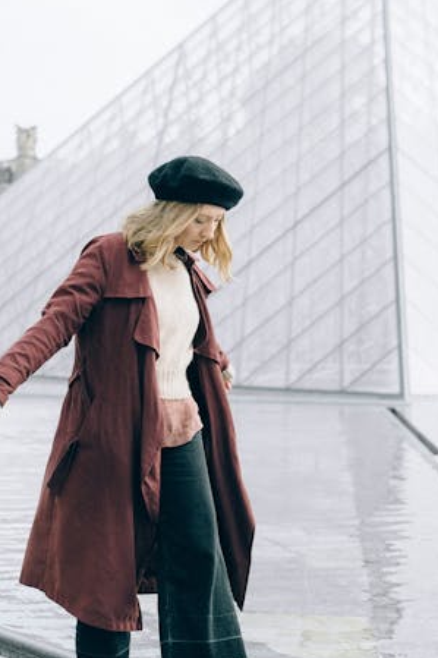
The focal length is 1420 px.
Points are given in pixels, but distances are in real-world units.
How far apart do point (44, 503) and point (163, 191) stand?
0.79 metres

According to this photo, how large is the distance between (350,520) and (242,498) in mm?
4225

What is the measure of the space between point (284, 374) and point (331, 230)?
9.49ft

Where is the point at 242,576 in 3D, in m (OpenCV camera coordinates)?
(0.06, 0.60, 3.49)

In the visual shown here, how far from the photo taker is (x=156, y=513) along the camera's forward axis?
128 inches

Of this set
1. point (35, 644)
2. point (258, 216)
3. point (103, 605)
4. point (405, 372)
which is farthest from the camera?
point (258, 216)

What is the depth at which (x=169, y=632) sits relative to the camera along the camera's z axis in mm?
3329

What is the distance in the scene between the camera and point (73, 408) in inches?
131

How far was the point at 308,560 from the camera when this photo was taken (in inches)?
248

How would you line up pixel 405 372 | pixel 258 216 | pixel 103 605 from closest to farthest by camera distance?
pixel 103 605
pixel 405 372
pixel 258 216

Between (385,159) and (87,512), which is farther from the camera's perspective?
(385,159)

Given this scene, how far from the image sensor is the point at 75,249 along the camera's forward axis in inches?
1096

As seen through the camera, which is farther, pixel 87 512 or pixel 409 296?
pixel 409 296

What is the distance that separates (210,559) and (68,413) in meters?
0.47

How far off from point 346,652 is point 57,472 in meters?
1.56

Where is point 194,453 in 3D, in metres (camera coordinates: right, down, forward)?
(-0.06, 0.29, 3.35)

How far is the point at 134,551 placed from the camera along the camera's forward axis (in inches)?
128

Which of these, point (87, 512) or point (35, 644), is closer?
point (87, 512)

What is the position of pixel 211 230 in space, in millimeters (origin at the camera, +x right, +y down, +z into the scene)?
(-18, -238, 3442)

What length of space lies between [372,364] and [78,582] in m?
17.7

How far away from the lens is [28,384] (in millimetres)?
27843

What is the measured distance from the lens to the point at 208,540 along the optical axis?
130 inches

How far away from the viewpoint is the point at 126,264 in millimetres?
3375
